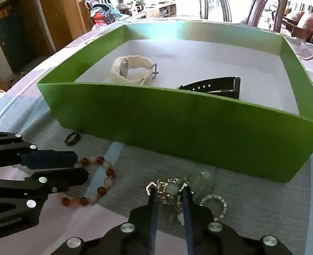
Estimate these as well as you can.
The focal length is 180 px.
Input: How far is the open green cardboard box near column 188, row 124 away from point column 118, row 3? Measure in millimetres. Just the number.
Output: 4019
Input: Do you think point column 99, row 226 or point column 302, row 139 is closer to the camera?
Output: point column 302, row 139
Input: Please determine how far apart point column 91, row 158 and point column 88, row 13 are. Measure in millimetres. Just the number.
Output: 3425
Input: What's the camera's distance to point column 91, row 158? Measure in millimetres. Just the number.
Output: 176
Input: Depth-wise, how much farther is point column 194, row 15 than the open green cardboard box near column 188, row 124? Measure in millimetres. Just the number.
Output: 3756
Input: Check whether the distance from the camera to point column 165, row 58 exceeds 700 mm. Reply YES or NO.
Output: NO.
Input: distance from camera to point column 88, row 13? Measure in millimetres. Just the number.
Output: 2607
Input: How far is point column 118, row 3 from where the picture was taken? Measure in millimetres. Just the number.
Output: 3061
